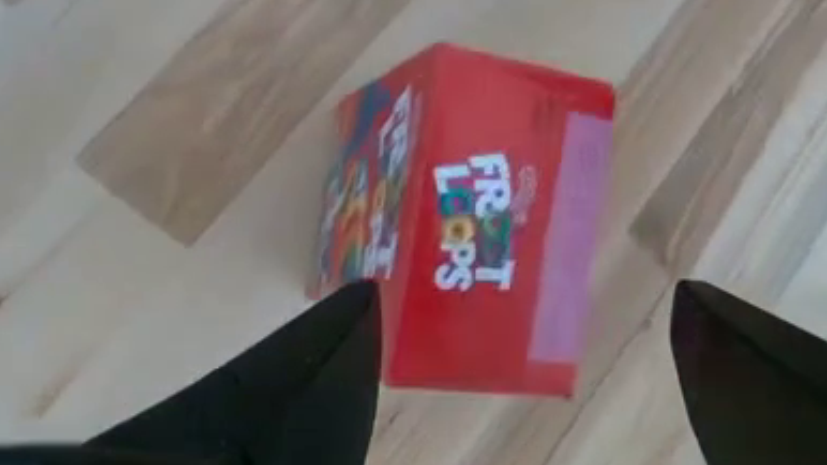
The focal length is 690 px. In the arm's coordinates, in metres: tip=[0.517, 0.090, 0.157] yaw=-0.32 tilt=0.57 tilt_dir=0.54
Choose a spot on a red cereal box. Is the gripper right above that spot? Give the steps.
Red cereal box: at (465, 189)
Going straight down, the gripper lands at: (328, 271)
Gap right in the picture ~ 0.006 m
Gap up in the picture ~ 0.023 m
Picture right, in the arm's axes = (cos(yaw), sin(yaw)) = (cos(-0.32), sin(-0.32)) = (0.949, -0.315)
Picture up, in the arm's axes = (-sin(yaw), cos(yaw)) = (0.315, 0.949)
Move = gap right * picture right + gap up * picture up = 0.006 * (0.949, -0.315) + 0.023 * (0.315, 0.949) = (0.013, 0.020) m
New position = tip + move = (0.517, 0.090) + (0.013, 0.020) = (0.530, 0.110) m
Distance to move = sqrt(0.013**2 + 0.020**2) = 0.024 m
Lined up (within 0.02 m)? 0.024 >= 0.02, so no
